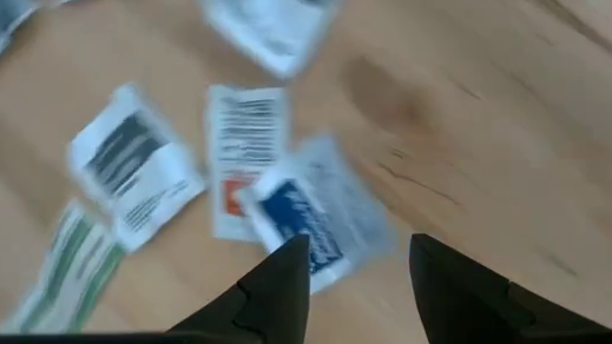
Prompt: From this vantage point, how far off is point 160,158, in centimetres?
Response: 16.3

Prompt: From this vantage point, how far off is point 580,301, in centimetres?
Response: 12.0

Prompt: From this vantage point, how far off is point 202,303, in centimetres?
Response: 16.8

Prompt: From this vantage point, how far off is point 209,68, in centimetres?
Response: 15.2

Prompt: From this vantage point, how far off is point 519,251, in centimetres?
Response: 12.4

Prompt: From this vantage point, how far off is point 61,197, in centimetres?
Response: 18.5

